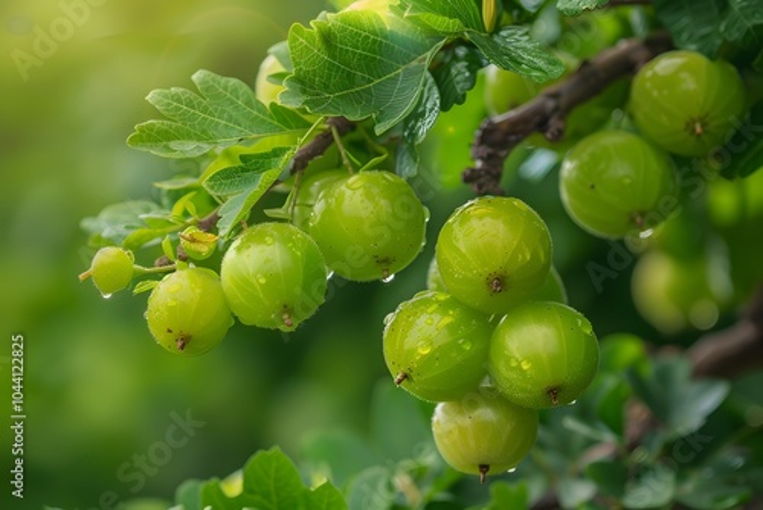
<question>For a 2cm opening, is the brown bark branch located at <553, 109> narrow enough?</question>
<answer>yes</answer>
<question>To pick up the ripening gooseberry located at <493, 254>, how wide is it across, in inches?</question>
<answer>0.7in</answer>
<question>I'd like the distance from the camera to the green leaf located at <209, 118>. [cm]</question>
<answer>27.2cm</answer>
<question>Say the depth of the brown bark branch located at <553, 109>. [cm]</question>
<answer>30.2cm</answer>
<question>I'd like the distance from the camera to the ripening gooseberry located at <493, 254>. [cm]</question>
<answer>25.8cm</answer>
